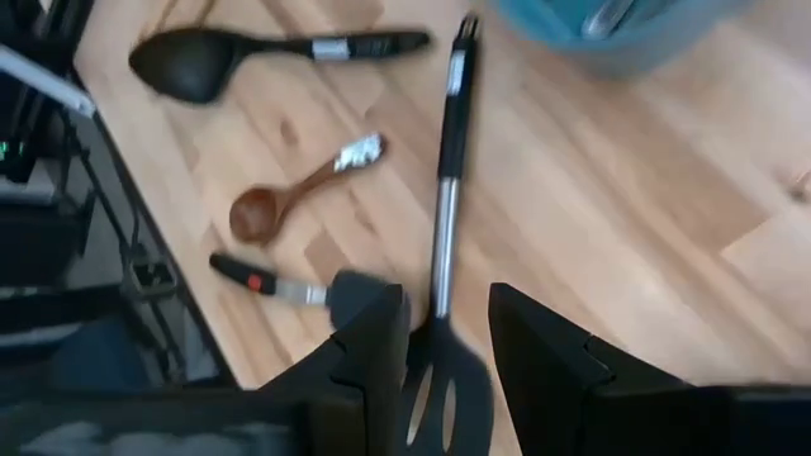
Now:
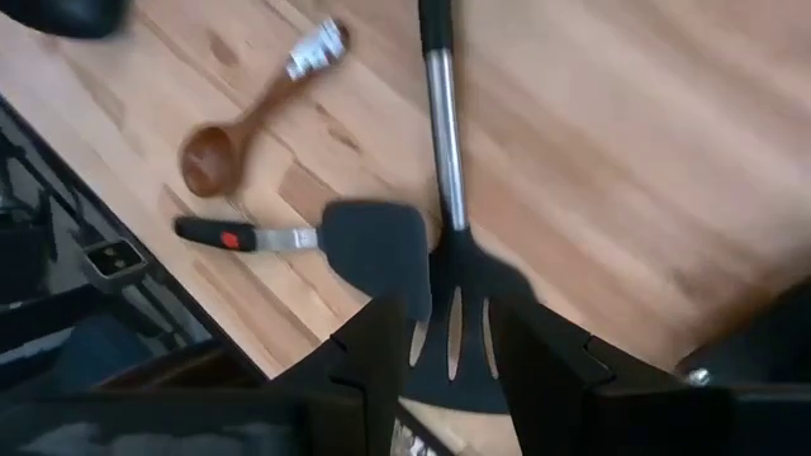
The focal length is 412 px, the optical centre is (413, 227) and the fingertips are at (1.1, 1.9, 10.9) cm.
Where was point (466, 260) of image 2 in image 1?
[442, 342]
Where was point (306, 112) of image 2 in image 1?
[340, 195]
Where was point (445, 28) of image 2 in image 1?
[458, 162]
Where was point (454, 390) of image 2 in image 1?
[410, 454]
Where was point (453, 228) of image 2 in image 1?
[435, 315]
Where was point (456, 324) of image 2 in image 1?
[422, 400]
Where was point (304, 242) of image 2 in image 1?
[314, 298]
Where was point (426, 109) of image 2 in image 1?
[432, 216]
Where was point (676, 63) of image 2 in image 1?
[621, 226]
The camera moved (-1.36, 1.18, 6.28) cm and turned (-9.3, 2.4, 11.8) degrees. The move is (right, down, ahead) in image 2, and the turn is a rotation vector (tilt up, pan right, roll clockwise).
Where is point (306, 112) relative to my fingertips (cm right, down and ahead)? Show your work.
In image 1: (340, 195)
Lens distortion: small
With the camera's turn undone = (340, 195) rotated by (9.3, -2.4, -11.8) degrees = (308, 144)
Parallax in y = 144 - 112 = 32 px
Pixels from centre = 144 - 227 = -83 px
Depth = (focal length · move down - pixels from centre · move ahead) / parallax = (412 · 1.18 - (-83) · 6.28) / 32 = (486.16 - (-521.24)) / 32 = 1007.4 / 32 = 31.5 cm
Right of the camera = (x - centre x) · depth / focal length = (306 - 413) · 31.5 / 412 = -8.2 cm
Down from the camera = (y - centre y) · depth / focal length = (112 - 227) · 31.5 / 412 = -8.8 cm
Offset = (right, down, depth) - fingertips = (-8.2, -8.8, 31.5) - (1.1, 1.9, 10.9) = (-9.3, -10.7, 20.6) cm
Would the fingertips close on that exact spot? no
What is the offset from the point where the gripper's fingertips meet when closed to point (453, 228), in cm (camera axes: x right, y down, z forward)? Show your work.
In image 1: (435, 315)
Lens distortion: small
With the camera's turn undone = (435, 315) rotated by (9.3, -2.4, -11.8) degrees = (428, 243)
Parallax in x = 428 - 453 = -25 px
Pixels from centre = 428 - 413 = 15 px
Depth = (focal length · move right - pixels from centre · move ahead) / parallax = (412 · (-1.36) - 15 · 6.28) / (-25) = (-560.32 - 94.2) / (-25) = -654.52 / (-25) = 26.2 cm
Right of the camera = (x - centre x) · depth / focal length = (453 - 413) · 26.2 / 412 = 2.5 cm
Down from the camera = (y - centre y) · depth / focal length = (228 - 227) · 26.2 / 412 = 0.1 cm
Offset = (right, down, depth) - fingertips = (2.5, 0.1, 26.2) - (1.1, 1.9, 10.9) = (1.4, -1.8, 15.3) cm
Would the fingertips close on that exact spot? no
